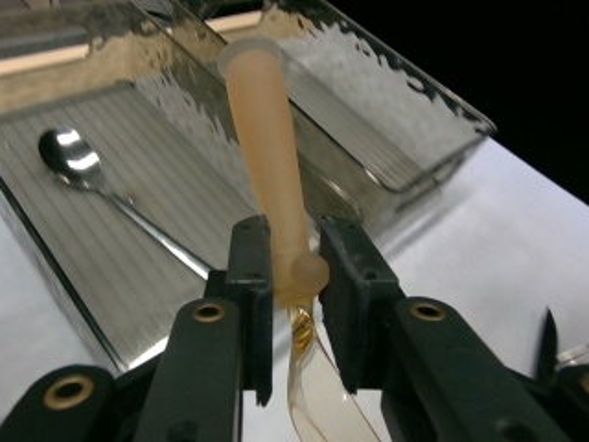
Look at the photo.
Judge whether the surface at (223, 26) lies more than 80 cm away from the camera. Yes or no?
no

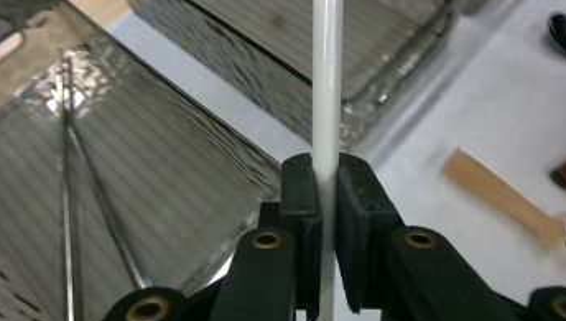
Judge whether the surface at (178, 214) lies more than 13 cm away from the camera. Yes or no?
yes

